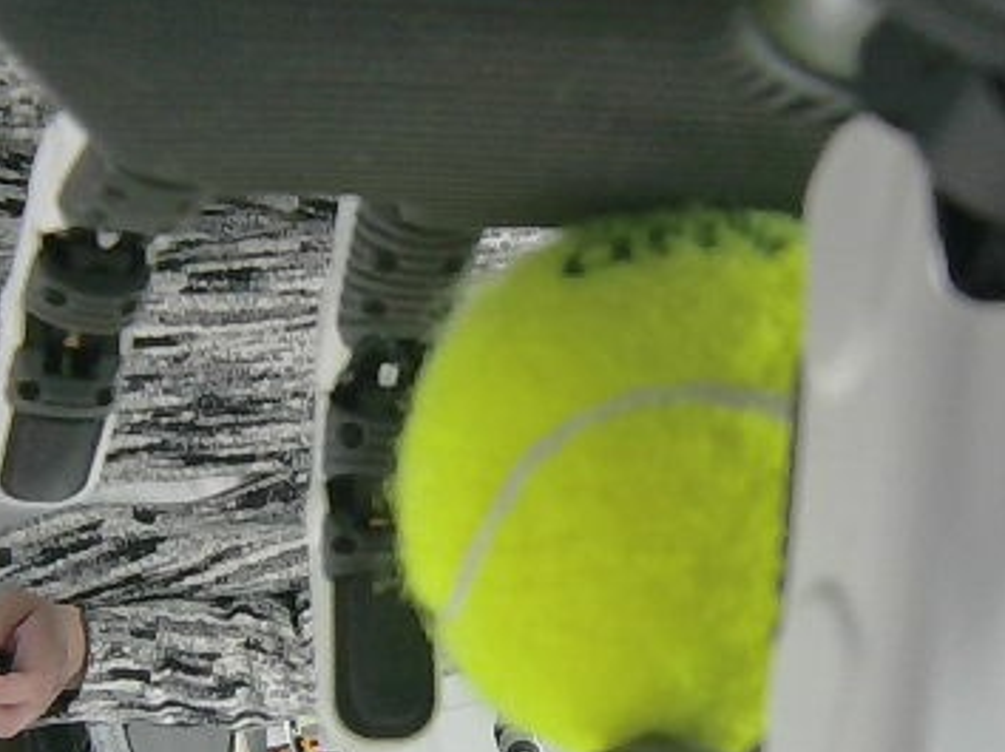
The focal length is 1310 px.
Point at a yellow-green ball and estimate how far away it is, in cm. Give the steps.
Location: (614, 486)
Opposite edges: (570, 749), (614, 223)
Size in the image = √((614 - 570)² + (749 - 223)²) = 528 px
True size ≈ 4.3 cm
Depth = focal length × true size / size in the image = 1310 × 4.3 / 528 = 10.7 cm
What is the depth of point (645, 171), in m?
0.100
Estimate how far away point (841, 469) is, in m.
0.073
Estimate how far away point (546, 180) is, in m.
0.102
